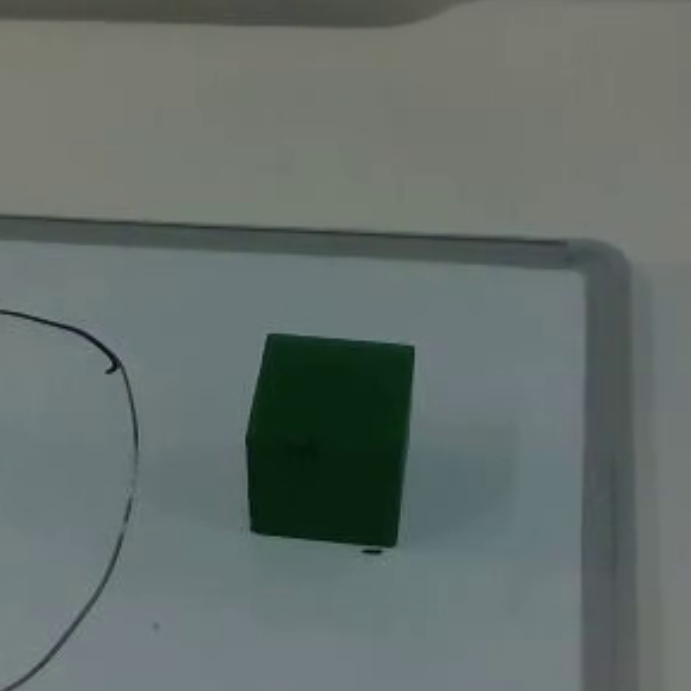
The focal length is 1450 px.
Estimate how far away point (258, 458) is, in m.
0.460
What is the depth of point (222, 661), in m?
0.460
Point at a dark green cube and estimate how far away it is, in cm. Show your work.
Pixel: (327, 434)
Edges: (316, 540), (337, 338)
Apparent size = √((337 − 316)² + (540 − 338)²) = 203 px
True size ≈ 6.7 cm
Depth = focal length × true size ÷ apparent size = 1450 × 6.7 ÷ 203 = 47.9 cm
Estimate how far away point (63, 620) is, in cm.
47.5
